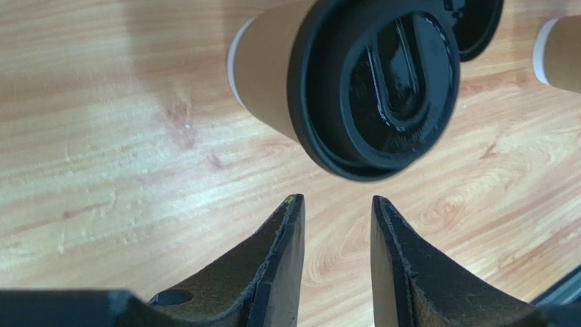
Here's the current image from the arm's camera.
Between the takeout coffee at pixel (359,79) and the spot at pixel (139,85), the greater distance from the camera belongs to the spot at pixel (139,85).
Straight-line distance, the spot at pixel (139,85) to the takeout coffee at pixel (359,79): 0.116 m.
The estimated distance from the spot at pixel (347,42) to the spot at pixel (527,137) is 0.340 m.
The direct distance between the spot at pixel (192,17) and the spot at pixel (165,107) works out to 0.048 m.
